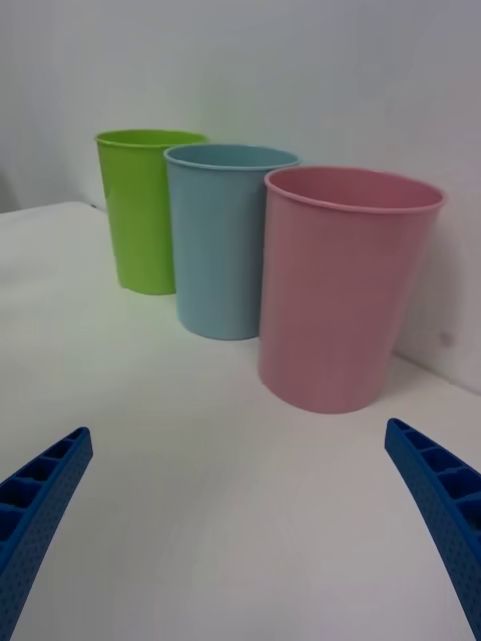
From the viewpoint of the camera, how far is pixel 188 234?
0.461m

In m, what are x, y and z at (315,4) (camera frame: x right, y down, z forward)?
(0.088, -0.355, 0.432)

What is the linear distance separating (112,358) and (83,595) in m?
0.268

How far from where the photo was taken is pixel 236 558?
0.956ft

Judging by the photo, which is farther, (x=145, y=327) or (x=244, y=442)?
(x=145, y=327)

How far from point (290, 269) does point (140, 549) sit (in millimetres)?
257

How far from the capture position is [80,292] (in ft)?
2.045

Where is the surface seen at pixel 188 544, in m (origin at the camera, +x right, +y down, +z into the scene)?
(-0.036, 0.169, 0.298)

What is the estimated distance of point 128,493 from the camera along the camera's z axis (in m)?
0.332

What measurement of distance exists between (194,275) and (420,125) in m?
0.295

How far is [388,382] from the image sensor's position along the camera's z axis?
0.470 m

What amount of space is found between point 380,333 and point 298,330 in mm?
77

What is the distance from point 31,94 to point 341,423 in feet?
3.735

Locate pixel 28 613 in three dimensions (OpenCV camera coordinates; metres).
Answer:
(-0.137, 0.191, 0.257)

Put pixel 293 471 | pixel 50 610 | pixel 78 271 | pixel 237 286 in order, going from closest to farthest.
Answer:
pixel 50 610
pixel 293 471
pixel 237 286
pixel 78 271

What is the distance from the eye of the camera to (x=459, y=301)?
0.440 metres

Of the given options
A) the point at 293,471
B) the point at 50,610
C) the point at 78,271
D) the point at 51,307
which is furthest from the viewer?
the point at 78,271

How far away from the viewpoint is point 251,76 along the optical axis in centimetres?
52.5

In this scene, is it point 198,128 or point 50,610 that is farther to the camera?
point 198,128

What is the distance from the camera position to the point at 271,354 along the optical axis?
0.428 meters

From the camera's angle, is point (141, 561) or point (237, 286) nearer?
point (141, 561)

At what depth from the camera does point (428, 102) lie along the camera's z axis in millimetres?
389

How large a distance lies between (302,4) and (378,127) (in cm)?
16.8
